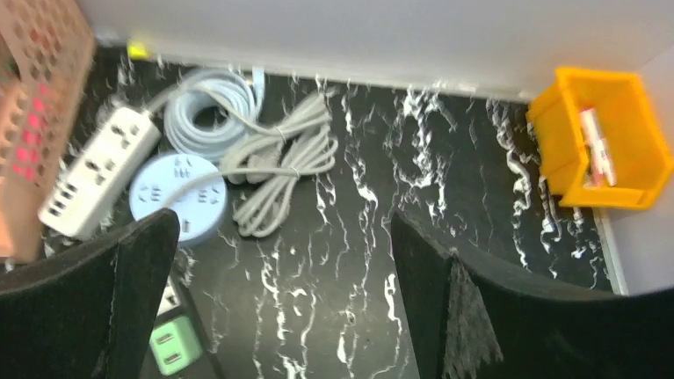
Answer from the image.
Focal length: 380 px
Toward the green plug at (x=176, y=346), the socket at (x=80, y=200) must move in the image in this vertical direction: down.
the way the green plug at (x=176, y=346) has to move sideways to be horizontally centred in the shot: right.
